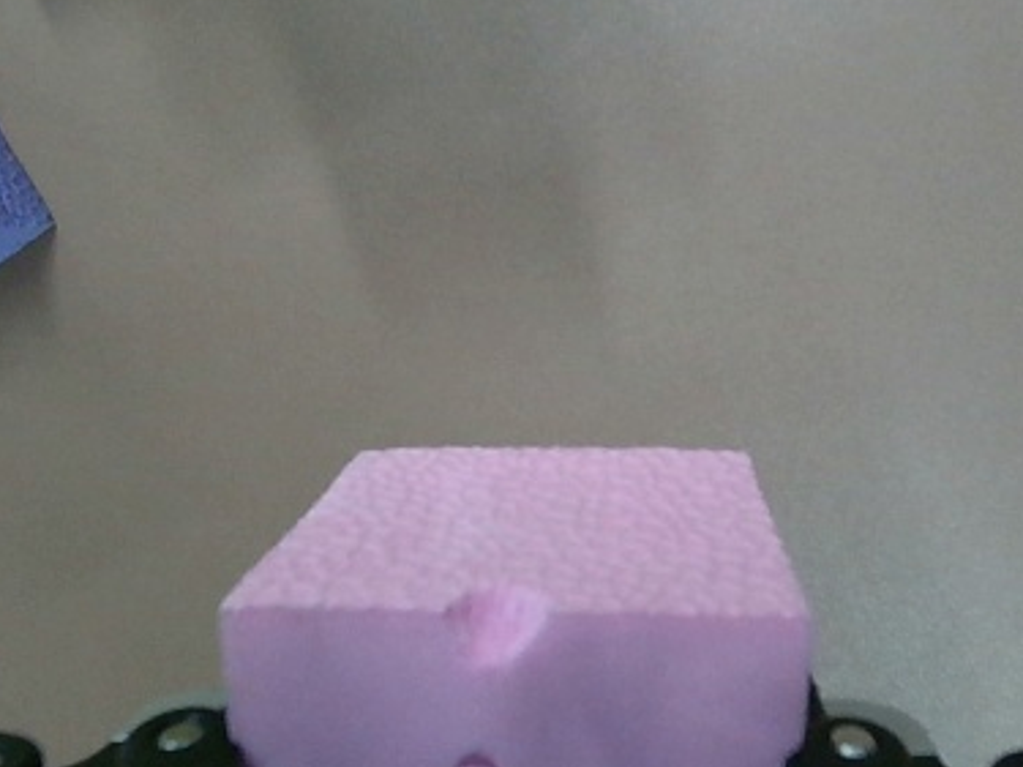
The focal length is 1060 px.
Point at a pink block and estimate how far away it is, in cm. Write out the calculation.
Location: (522, 664)
Edge pixels: (227, 682), (806, 682)
Span in the image = 806 − 227 = 579 px
Real span ≈ 5.7 cm
Distance from the camera = focal length × real span ÷ span in the image = 1060 × 5.7 ÷ 579 = 10.4 cm
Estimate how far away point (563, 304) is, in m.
0.30
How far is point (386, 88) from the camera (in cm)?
29.4
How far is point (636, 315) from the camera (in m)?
0.29
